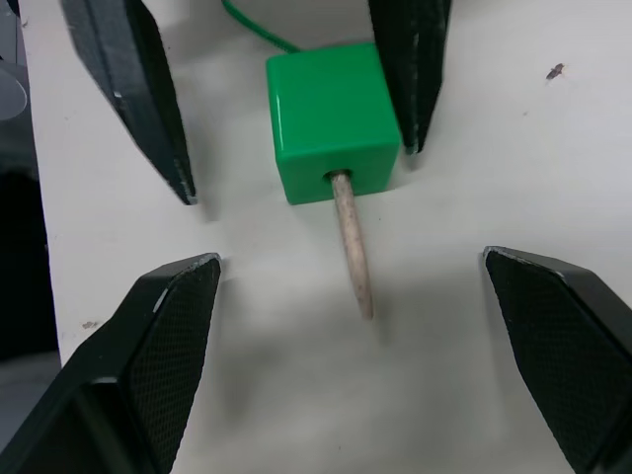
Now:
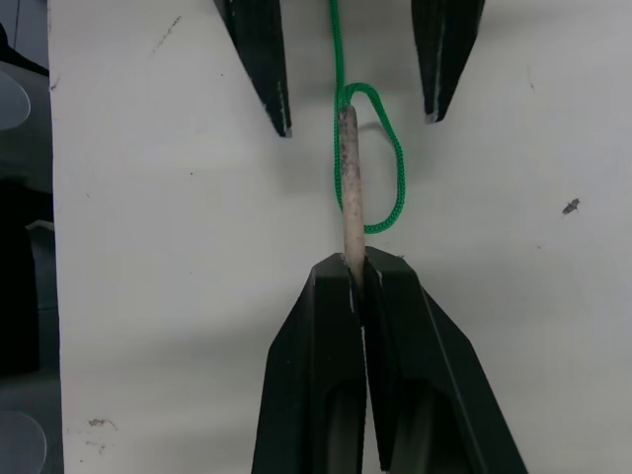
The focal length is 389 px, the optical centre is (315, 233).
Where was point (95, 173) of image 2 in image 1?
[72, 99]
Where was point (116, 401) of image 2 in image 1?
[107, 307]
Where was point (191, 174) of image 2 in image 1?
hidden
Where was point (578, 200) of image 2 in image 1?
[562, 65]
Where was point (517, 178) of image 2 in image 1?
[496, 53]
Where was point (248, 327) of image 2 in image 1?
[234, 222]
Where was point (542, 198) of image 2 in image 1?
[524, 69]
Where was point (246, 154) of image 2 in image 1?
[219, 63]
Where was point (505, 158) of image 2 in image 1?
[481, 36]
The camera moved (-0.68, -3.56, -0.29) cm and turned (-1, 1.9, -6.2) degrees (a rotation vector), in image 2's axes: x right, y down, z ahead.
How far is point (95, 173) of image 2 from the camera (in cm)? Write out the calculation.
Match in image 1: (72, 99)
Lens distortion: small
Corrected for the turn = (72, 99) rotated by (1, -1.9, 6.2) degrees = (69, 61)
Disparity in y = 61 − 173 = -112 px
Pixels from centre = 61 − 233 = -172 px
Depth = (focal length × move down − pixels from centre × move ahead) / disparity = (389 × (-3.56) − (-172) × (-0.29)) / (-112) = (-1384.84 − 49.88) / (-112) = -1434.72 / (-112) = 12.8 cm
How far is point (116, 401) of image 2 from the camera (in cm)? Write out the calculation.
Match in image 1: (107, 307)
Lens distortion: small
Corrected for the turn = (107, 307) rotated by (1, -1.9, 6.2) degrees = (84, 277)
Disparity in y = 277 − 401 = -124 px
Pixels from centre = 277 − 233 = 44 px
Depth = (focal length × move down − pixels from centre × move ahead) / disparity = (389 × (-3.56) − 44 × (-0.29)) / (-124) = (-1384.84 − (-12.76)) / (-124) = -1372.08 / (-124) = 11.1 cm
